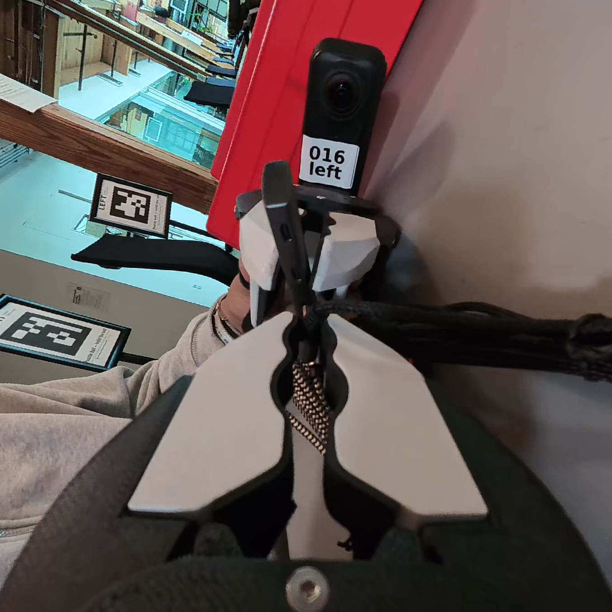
Depth-wise, how much farther is point column 6, row 357 than point column 501, row 361?
A: 411.7 cm
B: 283.4 cm
Answer: A
If you stretched a string from point column 501, row 361 straight to point column 534, row 415, how long would it be?
A: 2.8 cm
B: 1.5 cm
Answer: A
How far is point column 341, row 237 away from point column 329, row 503?
A: 3.1 cm
B: 5.9 cm
C: 11.5 cm
Answer: C
In this picture, how far from the camera is point column 534, row 415?
A: 12.3 cm
B: 21.5 cm
Answer: A
